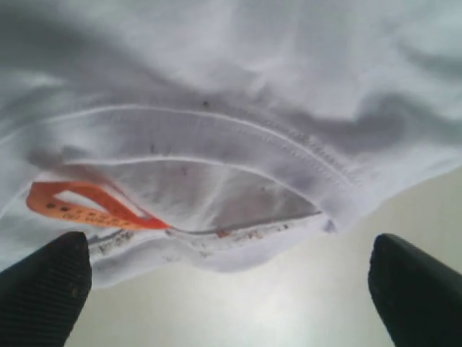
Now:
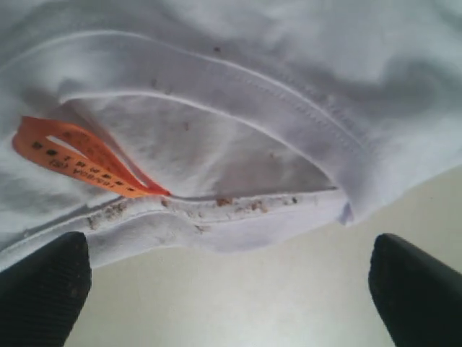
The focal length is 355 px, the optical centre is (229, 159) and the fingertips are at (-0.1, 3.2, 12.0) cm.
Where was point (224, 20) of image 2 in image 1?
[209, 77]
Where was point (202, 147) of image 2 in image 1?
[200, 190]
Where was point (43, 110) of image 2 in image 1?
[49, 169]
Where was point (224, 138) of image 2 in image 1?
[220, 179]
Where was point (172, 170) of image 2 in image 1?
[175, 211]
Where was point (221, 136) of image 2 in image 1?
[216, 178]
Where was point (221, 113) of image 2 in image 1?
[215, 162]
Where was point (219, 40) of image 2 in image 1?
[206, 95]
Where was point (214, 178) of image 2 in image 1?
[214, 214]
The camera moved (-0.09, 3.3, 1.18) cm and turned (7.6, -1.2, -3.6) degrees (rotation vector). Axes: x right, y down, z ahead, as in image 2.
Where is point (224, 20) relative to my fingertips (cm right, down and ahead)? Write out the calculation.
Match in image 1: (209, 77)
Lens distortion: small
With the camera's turn undone = (209, 77) rotated by (-7.6, 1.2, 3.6) degrees = (220, 125)
Parallax in y = 125 - 20 = 105 px
Pixels from centre = 125 - 159 = -34 px
Depth = (focal length * move down - pixels from centre * move ahead) / parallax = (355 * 3.3 - (-34) * 1.18) / 105 = (1171.5 - (-40.12)) / 105 = 1211.62 / 105 = 11.5 cm
Right of the camera = (x - centre x) * depth / focal length = (224 - 229) * 11.5 / 355 = -0.2 cm
Down from the camera = (y - centre y) * depth / focal length = (20 - 159) * 11.5 / 355 = -4.5 cm
From the fingertips = (right, down, depth) - fingertips = (-0.2, -4.5, 11.5) - (-0.1, 3.2, 12.0) = (-0.1, -7.7, -0.5) cm
Would the fingertips close on that exact spot? no
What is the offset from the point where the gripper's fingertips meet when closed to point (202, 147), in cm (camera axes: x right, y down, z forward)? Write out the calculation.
Match in image 1: (200, 190)
Lens distortion: small
With the camera's turn undone = (200, 190) rotated by (-7.6, 1.2, 3.6) degrees = (204, 236)
Parallax in y = 236 - 147 = 89 px
Pixels from centre = 236 - 159 = 77 px
Depth = (focal length * move down - pixels from centre * move ahead) / parallax = (355 * 3.3 - 77 * 1.18) / 89 = (1171.5 - 90.86) / 89 = 1080.64 / 89 = 12.1 cm
Right of the camera = (x - centre x) * depth / focal length = (202 - 229) * 12.1 / 355 = -0.9 cm
Down from the camera = (y - centre y) * depth / focal length = (147 - 159) * 12.1 / 355 = -0.4 cm
From the fingertips = (right, down, depth) - fingertips = (-0.9, -0.4, 12.1) - (-0.1, 3.2, 12.0) = (-0.8, -3.6, 0.1) cm
Would the fingertips close on that exact spot? no
